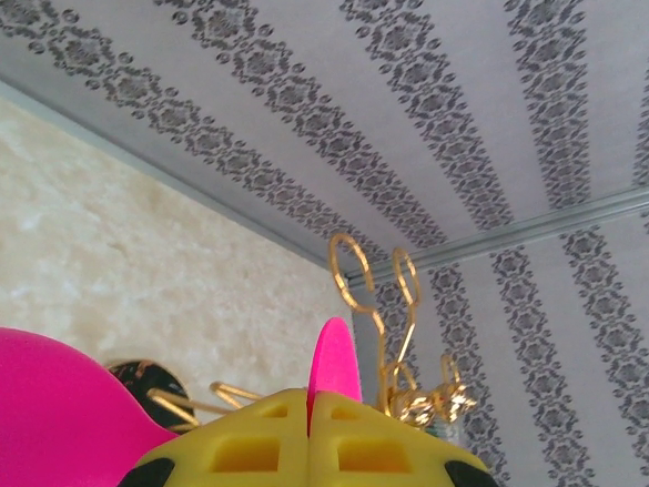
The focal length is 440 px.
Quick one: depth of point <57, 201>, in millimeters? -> 430
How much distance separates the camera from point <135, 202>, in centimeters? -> 52.0
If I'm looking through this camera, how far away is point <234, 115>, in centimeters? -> 53.4
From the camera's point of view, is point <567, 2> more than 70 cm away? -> no
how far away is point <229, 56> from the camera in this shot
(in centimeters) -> 45.4
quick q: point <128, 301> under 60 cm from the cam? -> yes
